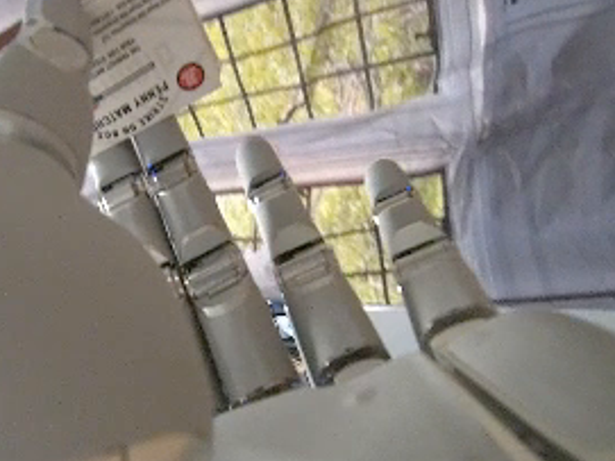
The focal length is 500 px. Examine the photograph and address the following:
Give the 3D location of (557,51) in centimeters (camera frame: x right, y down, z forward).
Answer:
(23.0, -15.7, 57.0)

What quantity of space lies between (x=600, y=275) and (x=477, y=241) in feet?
0.426

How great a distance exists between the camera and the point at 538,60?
1.886 ft

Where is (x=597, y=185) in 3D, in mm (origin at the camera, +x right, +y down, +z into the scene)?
(313, -43, 661)

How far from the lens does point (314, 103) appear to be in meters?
0.667

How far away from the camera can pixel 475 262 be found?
2.286 feet

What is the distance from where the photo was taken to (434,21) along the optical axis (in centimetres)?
61.2

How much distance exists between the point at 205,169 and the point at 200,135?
4.9 centimetres

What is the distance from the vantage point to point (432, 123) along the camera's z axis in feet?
2.021

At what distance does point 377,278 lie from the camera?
713 millimetres

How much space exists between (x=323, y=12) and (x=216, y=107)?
0.170 meters

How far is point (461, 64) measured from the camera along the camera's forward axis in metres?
0.603

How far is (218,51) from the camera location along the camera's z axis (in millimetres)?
609

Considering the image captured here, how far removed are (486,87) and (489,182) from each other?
4.24 inches

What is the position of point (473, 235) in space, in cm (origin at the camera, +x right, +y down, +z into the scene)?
(19.4, 0.8, 68.7)

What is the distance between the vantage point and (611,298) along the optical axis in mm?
667

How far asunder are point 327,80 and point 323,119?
4.7cm
